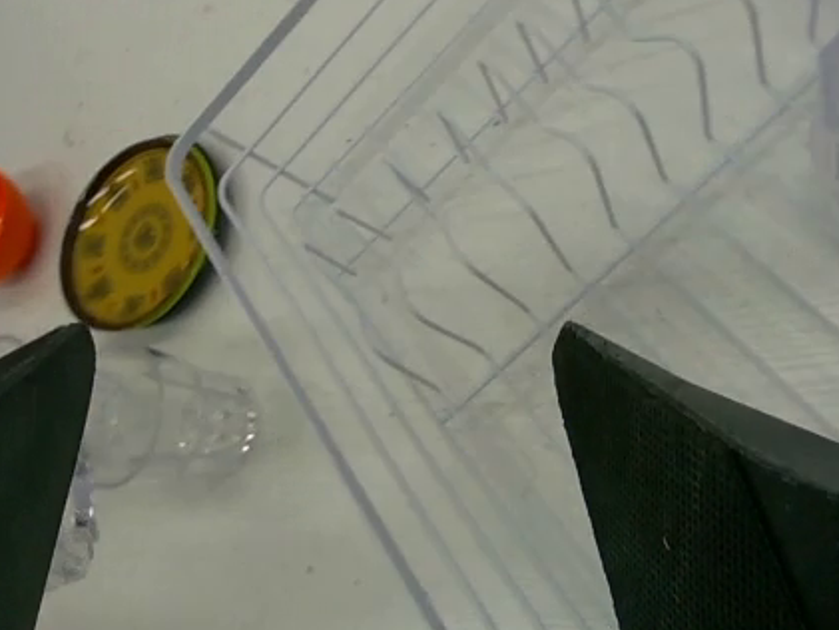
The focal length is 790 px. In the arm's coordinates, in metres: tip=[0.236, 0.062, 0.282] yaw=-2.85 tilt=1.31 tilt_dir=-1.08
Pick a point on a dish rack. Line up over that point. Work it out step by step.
Dish rack: pixel (529, 116)
Spot straight below the gripper: (679, 436)
Offset right in the image ≈ -0.054 m
Offset up in the image ≈ 0.180 m
Image right, in the arm's axes = (cos(yaw), sin(yaw)) = (cos(-2.85), sin(-2.85)) = (-0.958, -0.287)
Image up, in the arm's axes = (-sin(yaw), cos(yaw)) = (0.287, -0.958)
Move = offset right × image right + offset up × image up = -0.054 × (-0.958, -0.287) + 0.180 × (0.287, -0.958) = (0.103, -0.157) m
Target = tip + move = (0.236, 0.062) + (0.103, -0.157) = (0.339, -0.095) m
Distance to move = √(0.103² + (-0.157)²) = 0.188 m
Lined up before moving (within 0.02 m)? 0.188 ≥ 0.02, so no
